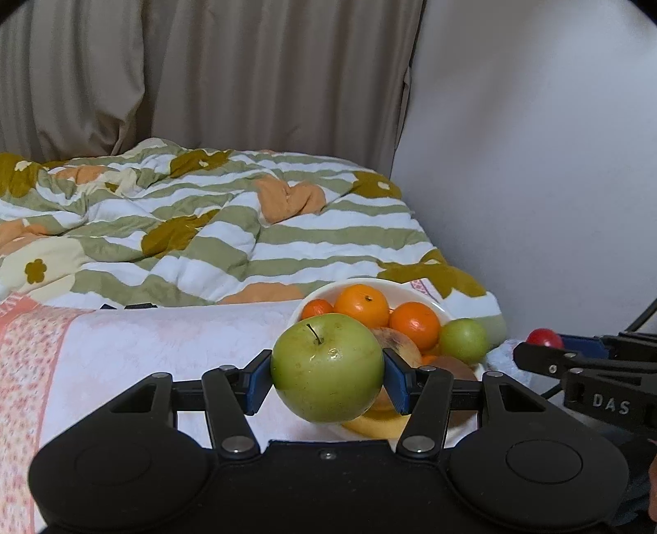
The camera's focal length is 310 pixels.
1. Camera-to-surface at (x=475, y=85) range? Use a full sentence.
Along the camera's viewing axis, the surface at (x=475, y=85) is 73.9 cm out.
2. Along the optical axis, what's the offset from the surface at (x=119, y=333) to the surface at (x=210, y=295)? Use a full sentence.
Measured from the camera, the surface at (x=210, y=295) sits behind the surface at (x=119, y=333) by 29.1 cm.
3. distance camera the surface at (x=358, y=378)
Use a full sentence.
The image puts the surface at (x=358, y=378) at a depth of 12.2 cm.
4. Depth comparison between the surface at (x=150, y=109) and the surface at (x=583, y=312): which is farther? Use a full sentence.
Between the surface at (x=150, y=109) and the surface at (x=583, y=312), the one lying at greater depth is the surface at (x=150, y=109).
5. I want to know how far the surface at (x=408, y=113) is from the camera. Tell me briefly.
The depth at the surface at (x=408, y=113) is 111.4 cm.
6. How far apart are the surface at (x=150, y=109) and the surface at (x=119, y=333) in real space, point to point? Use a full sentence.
Measured in 3D, the distance from the surface at (x=150, y=109) to the surface at (x=119, y=333) is 115.6 cm.
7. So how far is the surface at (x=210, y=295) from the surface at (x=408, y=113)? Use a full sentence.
A string stretched from the surface at (x=210, y=295) to the surface at (x=408, y=113) would measure 108.2 cm.
